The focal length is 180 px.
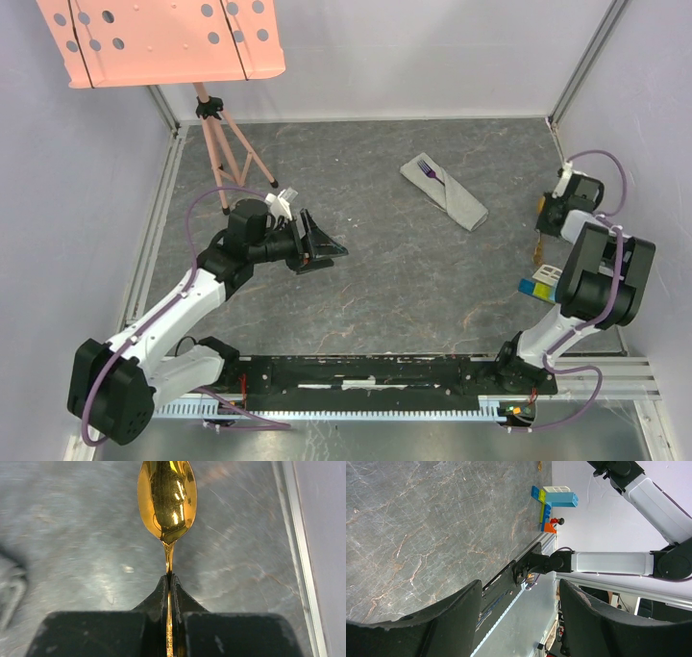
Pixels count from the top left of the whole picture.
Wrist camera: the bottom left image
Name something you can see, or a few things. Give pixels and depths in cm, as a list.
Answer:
- spoon (167, 497): 12.3 cm

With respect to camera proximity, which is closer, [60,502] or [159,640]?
[159,640]

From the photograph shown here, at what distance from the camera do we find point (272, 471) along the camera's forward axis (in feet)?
0.492

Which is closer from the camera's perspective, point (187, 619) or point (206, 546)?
point (187, 619)

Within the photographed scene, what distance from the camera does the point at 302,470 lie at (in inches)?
5.86

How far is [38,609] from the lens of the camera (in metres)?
0.174

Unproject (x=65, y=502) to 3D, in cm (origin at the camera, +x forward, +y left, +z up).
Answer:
(15.5, 9.5, 5.1)

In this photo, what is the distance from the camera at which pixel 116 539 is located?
0.161 m

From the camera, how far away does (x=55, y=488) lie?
0.502 ft

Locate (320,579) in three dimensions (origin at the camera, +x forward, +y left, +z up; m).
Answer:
(0.165, -0.140, -0.019)

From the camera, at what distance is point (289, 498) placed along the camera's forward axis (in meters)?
0.153

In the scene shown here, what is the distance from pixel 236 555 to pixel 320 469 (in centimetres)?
9.4

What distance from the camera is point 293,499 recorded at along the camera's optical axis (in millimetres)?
154

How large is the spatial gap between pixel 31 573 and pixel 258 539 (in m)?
0.216

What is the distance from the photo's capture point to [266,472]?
5.92 inches

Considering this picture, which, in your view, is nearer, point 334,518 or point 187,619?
point 187,619

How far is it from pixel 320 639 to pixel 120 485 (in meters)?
0.247

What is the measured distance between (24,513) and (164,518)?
13.2 cm
